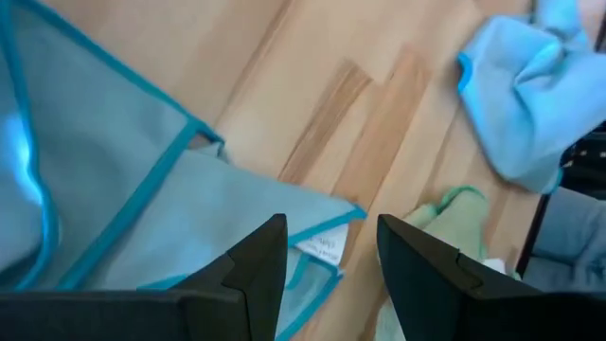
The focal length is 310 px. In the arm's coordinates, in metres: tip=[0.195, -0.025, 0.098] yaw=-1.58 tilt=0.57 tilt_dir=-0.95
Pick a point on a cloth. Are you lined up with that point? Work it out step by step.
Cloth: pixel (451, 221)
Spot straight below the gripper: (255, 201)
Offset right in the image ~ 0.169 m
Offset up in the image ~ -0.025 m
Image right, in the arm's axes = (cos(yaw), sin(yaw)) = (cos(-1.58), sin(-1.58)) = (-0.009, -1.000)
Image up, in the arm's axes = (-sin(yaw), cos(yaw)) = (1.000, -0.009)
Move = offset right * image right + offset up * image up = 0.169 * (-0.009, -1.000) + (-0.025) * (1.000, -0.009) = (-0.027, -0.169) m
Goal = tip + move = (0.195, -0.025) + (-0.027, -0.169) = (0.168, -0.194) m
Distance to move = sqrt((-0.027)**2 + (-0.169)**2) = 0.171 m
Lined up (within 0.02 m)? 0.171 >= 0.02, so no
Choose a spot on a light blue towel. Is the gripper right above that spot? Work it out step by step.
Light blue towel: pixel (533, 83)
Spot straight below the gripper: (255, 201)
Offset right in the image ~ 0.300 m
Offset up in the image ~ 0.108 m
Image right, in the arm's axes = (cos(yaw), sin(yaw)) = (cos(-1.58), sin(-1.58)) = (-0.009, -1.000)
Image up, in the arm's axes = (-sin(yaw), cos(yaw)) = (1.000, -0.009)
Move = offset right * image right + offset up * image up = 0.300 * (-0.009, -1.000) + 0.108 * (1.000, -0.009) = (0.105, -0.301) m
Goal = tip + move = (0.195, -0.025) + (0.105, -0.301) = (0.300, -0.326) m
Distance to move = sqrt(0.105**2 + (-0.301)**2) = 0.319 m
Lined up (within 0.02 m)? 0.319 >= 0.02, so no
